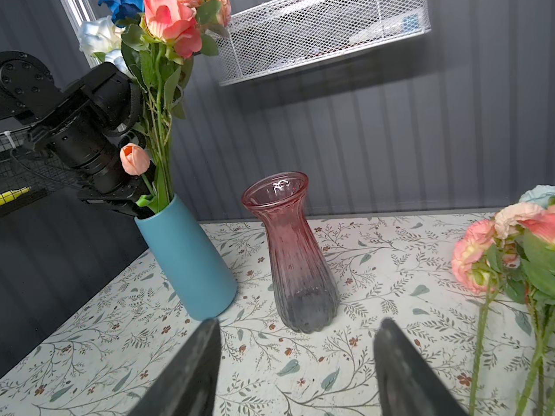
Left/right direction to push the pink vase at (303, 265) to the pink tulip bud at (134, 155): left.
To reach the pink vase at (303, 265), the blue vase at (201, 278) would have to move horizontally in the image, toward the right.
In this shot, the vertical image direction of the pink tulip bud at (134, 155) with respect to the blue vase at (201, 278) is up.
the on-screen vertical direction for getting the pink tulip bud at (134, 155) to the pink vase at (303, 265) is down
